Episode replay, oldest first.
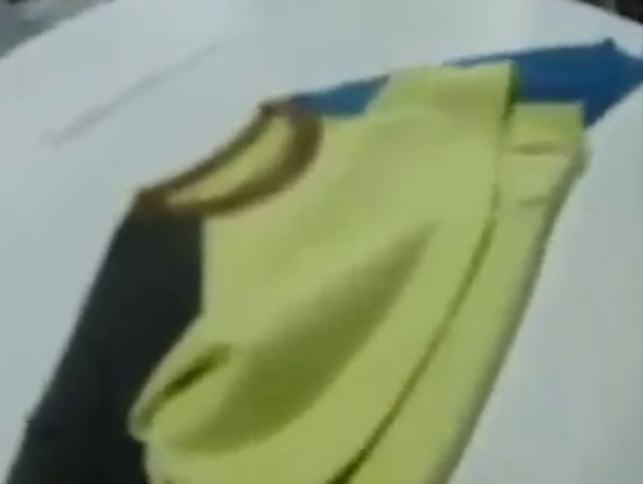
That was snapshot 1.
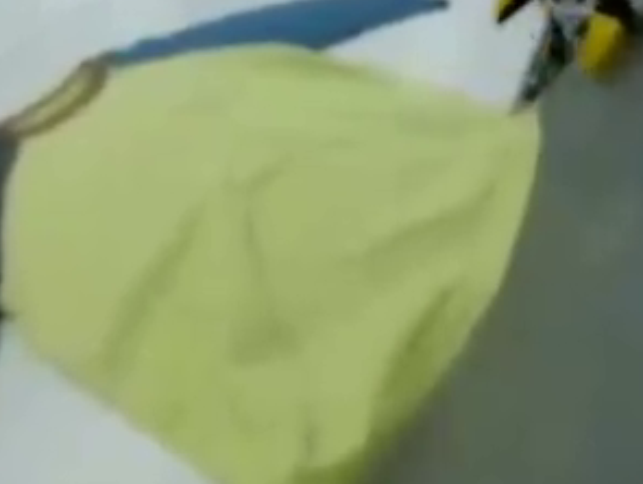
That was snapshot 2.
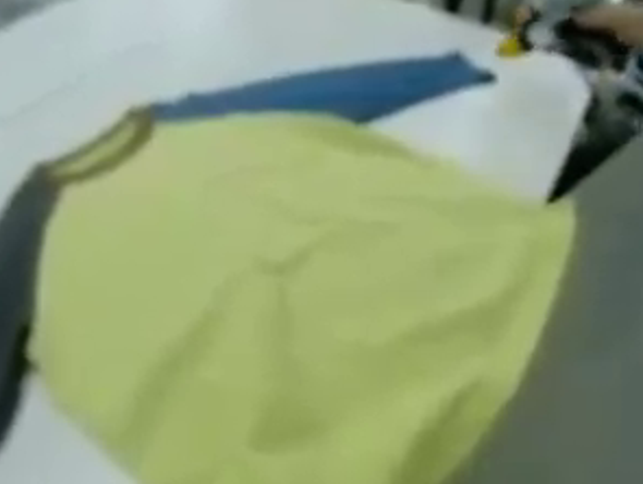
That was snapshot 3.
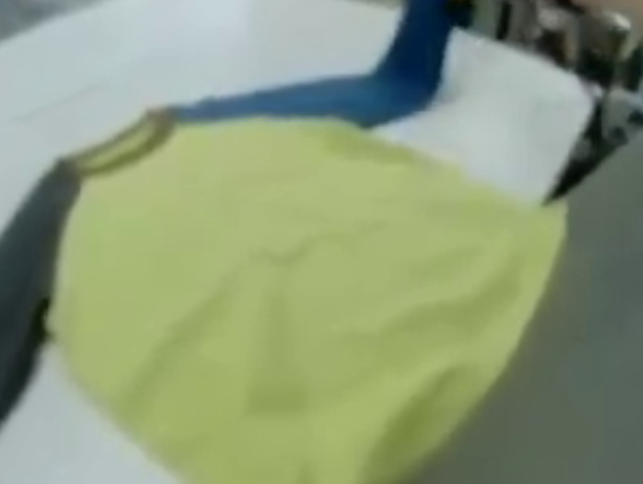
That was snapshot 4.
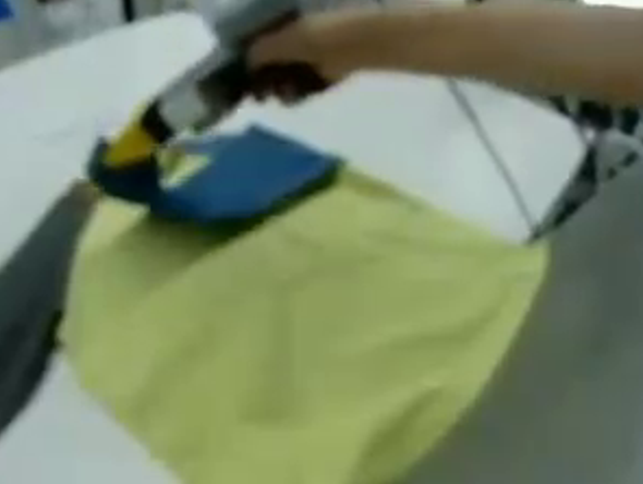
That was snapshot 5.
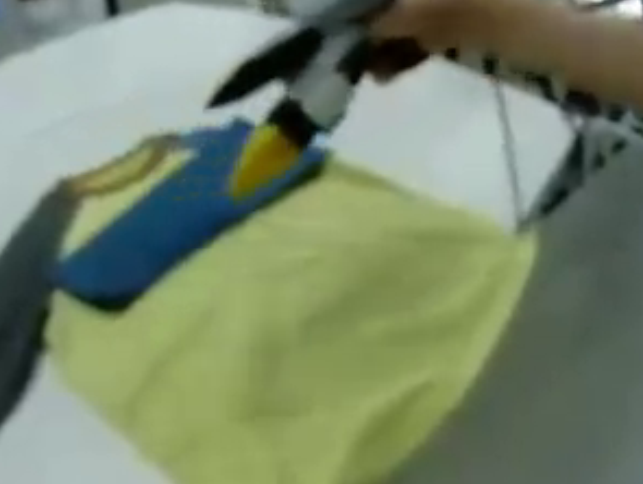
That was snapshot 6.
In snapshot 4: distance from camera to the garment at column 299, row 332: 28.5 cm.
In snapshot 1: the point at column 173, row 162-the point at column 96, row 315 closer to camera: The point at column 96, row 315.
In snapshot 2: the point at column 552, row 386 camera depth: 22.7 cm.
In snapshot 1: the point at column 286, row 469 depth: 13.4 cm.
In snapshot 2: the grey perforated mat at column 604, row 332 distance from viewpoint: 24.9 cm.
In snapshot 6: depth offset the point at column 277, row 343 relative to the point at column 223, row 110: -29.8 cm.
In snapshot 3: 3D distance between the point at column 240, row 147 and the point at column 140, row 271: 16.1 cm.
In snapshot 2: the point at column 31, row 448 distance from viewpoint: 18.7 cm.
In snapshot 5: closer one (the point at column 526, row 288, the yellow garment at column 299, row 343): The yellow garment at column 299, row 343.
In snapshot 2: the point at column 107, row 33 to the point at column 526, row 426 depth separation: 27.2 cm.
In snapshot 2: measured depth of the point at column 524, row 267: 27.4 cm.
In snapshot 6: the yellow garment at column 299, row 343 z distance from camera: 31.1 cm.
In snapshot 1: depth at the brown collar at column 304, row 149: 28.9 cm.
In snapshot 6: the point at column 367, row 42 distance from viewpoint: 27.3 cm.
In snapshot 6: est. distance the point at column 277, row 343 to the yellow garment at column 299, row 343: 1.5 cm.
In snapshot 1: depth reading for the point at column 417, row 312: 19.0 cm.
